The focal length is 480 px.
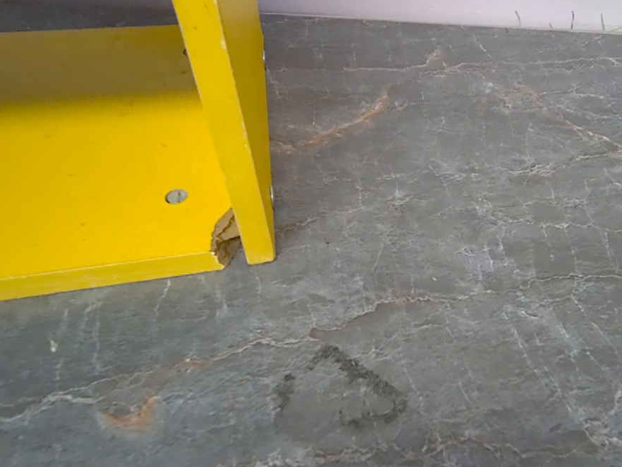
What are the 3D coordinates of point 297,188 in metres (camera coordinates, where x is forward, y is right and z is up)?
(0.261, -0.004, 0.022)

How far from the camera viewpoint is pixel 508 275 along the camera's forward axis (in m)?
0.210

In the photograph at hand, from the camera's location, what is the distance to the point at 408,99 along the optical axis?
30.9 cm

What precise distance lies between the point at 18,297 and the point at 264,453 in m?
0.126

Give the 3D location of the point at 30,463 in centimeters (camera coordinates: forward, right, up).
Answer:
(18.2, -9.1, -7.3)

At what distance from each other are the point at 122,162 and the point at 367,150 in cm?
12.6

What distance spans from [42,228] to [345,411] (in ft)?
0.511

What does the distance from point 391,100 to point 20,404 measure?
0.237 meters

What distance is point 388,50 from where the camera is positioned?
35.0cm

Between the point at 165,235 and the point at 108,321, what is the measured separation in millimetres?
40

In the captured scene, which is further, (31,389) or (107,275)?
(107,275)

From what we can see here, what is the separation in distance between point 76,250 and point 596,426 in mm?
223

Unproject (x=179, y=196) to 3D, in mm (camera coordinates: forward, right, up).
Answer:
(246, -59, 16)

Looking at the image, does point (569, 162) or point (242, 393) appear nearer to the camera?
point (242, 393)

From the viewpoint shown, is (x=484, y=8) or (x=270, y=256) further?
(x=484, y=8)

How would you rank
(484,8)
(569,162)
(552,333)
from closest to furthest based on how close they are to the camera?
(552,333) → (569,162) → (484,8)

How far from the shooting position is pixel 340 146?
0.923ft

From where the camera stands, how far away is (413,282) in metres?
0.213

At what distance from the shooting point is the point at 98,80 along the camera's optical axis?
12.53 inches

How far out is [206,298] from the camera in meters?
0.219

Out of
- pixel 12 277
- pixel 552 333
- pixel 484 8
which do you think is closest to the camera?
pixel 552 333

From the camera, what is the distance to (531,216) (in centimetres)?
23.1

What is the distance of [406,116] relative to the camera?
29.5cm
